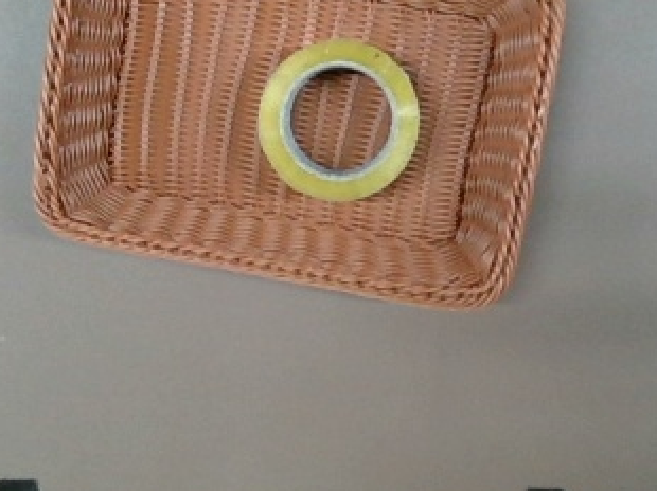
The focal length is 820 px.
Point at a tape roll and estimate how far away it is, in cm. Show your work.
Position in the image: (308, 176)
Edge pixels: (339, 39), (339, 199)
Size in pixels = 199 − 39 = 160 px
Physical size ≈ 11.7 cm
Depth = focal length × physical size ÷ size in pixels = 820 × 11.7 ÷ 160 = 60.0 cm
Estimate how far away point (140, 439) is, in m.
0.66
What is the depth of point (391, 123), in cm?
62.7
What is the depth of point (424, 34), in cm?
61.7
